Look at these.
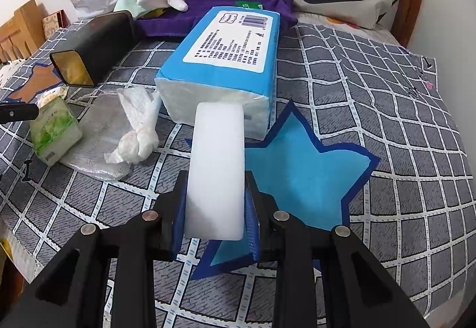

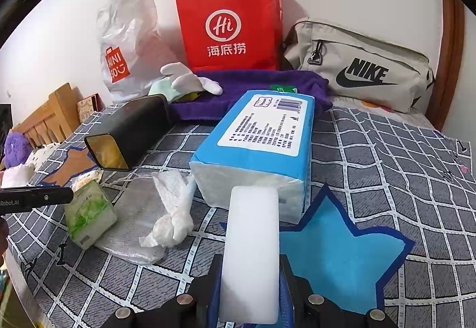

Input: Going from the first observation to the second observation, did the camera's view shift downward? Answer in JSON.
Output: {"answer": "no"}
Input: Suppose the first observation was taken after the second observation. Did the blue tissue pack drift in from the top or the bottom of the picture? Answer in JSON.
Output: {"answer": "the bottom"}
